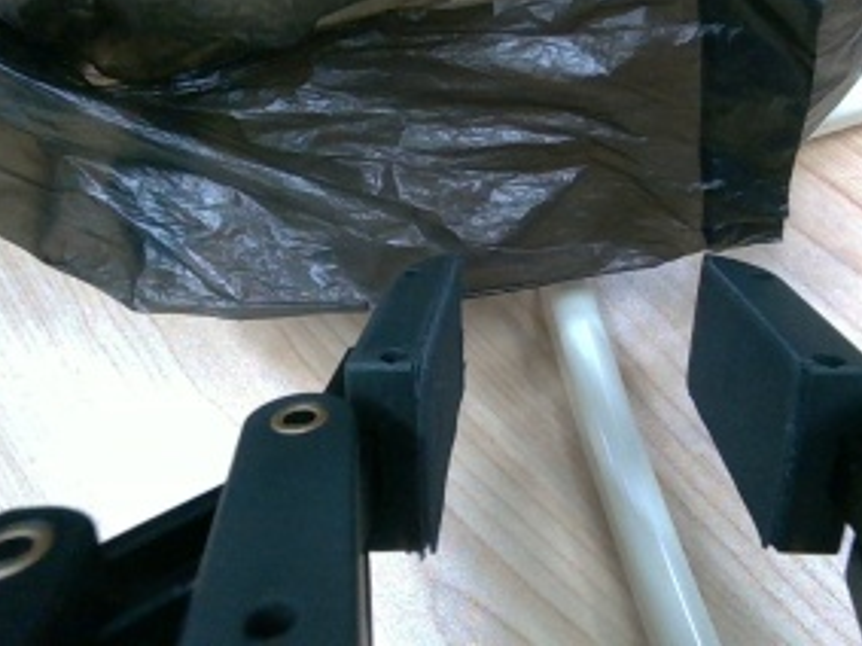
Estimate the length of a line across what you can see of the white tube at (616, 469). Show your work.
True size ≈ 1.1 cm
Edges: (594, 478), (648, 459)
Size in the image = √((648 - 594)² + (478 - 459)²) = 57 px
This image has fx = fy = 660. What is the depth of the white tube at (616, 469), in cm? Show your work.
Depth = focal length · true size / size in the image = 660 · 1.1 / 57 = 12.7 cm
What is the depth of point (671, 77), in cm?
9.9
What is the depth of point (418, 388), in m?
0.070
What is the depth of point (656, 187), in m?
0.112
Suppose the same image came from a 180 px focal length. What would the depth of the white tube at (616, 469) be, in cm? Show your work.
Depth = focal length · true size / size in the image = 180 · 1.1 / 57 = 3.5 cm
